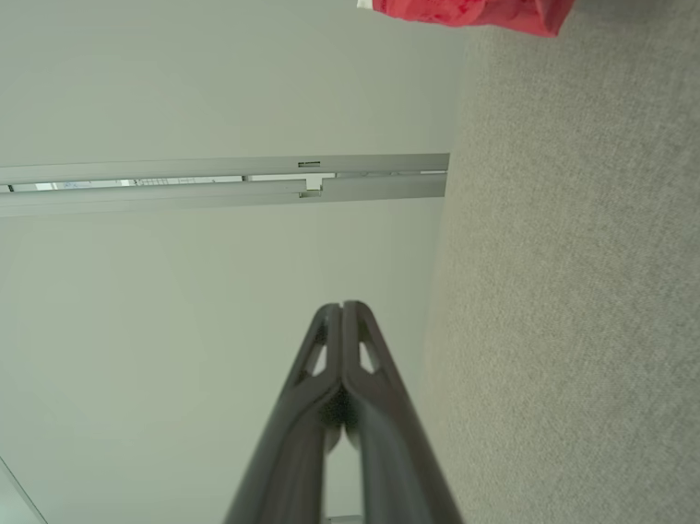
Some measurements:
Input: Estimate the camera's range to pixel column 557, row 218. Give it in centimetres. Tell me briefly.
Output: The camera sees pixel column 557, row 218 at a depth of 23.7 cm.
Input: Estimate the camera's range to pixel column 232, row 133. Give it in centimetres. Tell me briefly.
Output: The camera sees pixel column 232, row 133 at a depth of 59.9 cm.
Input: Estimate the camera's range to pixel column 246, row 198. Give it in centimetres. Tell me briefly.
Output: The camera sees pixel column 246, row 198 at a depth of 64.1 cm.
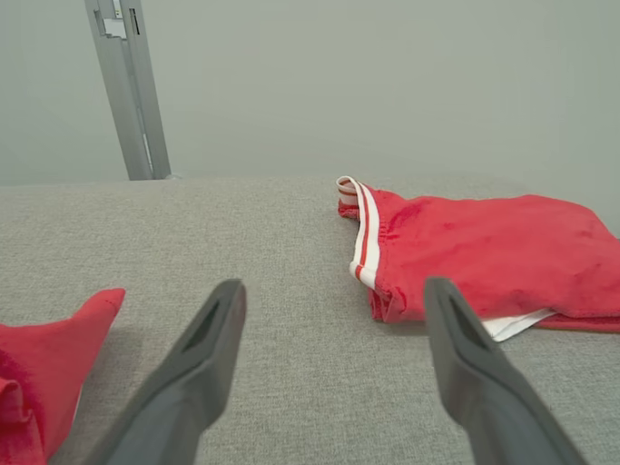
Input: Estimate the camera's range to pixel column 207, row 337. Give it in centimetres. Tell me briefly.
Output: The camera sees pixel column 207, row 337 at a depth of 8.9 cm.
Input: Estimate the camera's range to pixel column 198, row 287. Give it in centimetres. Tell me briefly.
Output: The camera sees pixel column 198, row 287 at a depth of 29.3 cm.
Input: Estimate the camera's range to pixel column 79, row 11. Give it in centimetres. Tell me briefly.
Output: The camera sees pixel column 79, row 11 at a depth of 58.6 cm.
